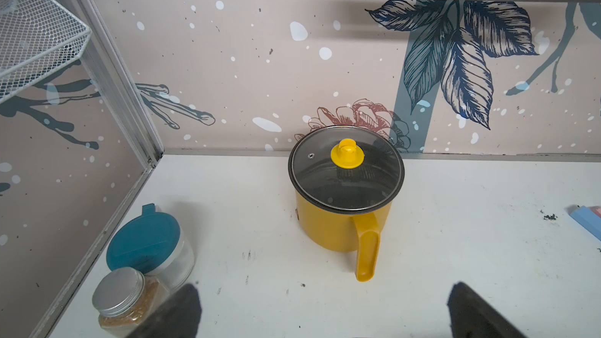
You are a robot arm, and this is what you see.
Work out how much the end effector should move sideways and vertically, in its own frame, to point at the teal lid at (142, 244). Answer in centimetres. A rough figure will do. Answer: Left: 23 centimetres and down: 17 centimetres
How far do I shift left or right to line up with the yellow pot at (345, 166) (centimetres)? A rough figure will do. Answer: Right: 3 centimetres
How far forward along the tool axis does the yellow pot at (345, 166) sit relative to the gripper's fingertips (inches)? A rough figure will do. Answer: Approximately 10 inches
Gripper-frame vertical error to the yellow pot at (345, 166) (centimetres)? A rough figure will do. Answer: Down: 10 centimetres
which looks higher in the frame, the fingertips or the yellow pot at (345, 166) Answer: The yellow pot at (345, 166)
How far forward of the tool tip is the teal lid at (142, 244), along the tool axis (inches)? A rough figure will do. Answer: Approximately 7 inches
